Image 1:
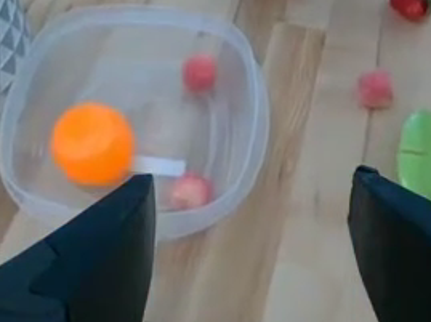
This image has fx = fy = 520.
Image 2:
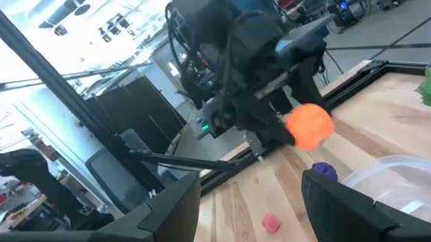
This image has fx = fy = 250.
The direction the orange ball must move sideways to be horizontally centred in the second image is left.
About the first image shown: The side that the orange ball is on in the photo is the left.
